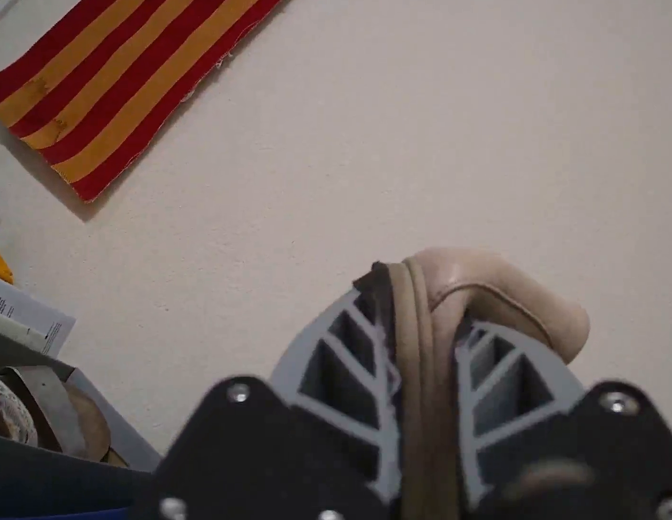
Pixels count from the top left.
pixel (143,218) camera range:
603 millimeters
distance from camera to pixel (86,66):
711 millimeters
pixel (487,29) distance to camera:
577 millimeters
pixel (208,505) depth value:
67 millimeters
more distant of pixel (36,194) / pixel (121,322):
Pixel (36,194)
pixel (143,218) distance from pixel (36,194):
193 millimeters
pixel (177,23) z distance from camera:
696 millimeters
